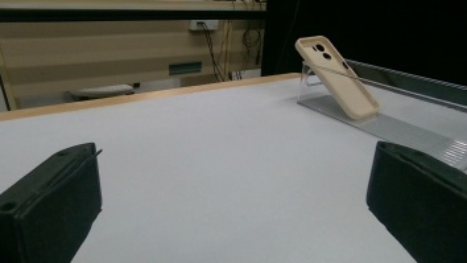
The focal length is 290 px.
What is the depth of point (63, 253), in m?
0.068
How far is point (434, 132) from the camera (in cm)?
41.5
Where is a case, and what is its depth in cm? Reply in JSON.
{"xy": [337, 77], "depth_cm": 47.2}
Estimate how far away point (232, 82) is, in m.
0.640
